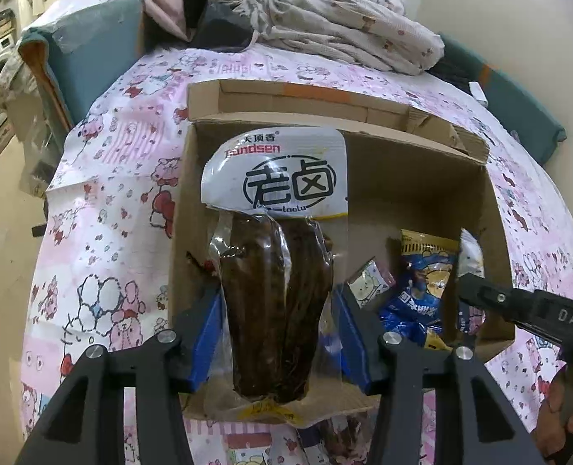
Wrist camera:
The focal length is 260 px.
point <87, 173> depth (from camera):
0.273 meters.
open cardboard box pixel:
<401, 190>
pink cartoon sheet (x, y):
<111, 215>
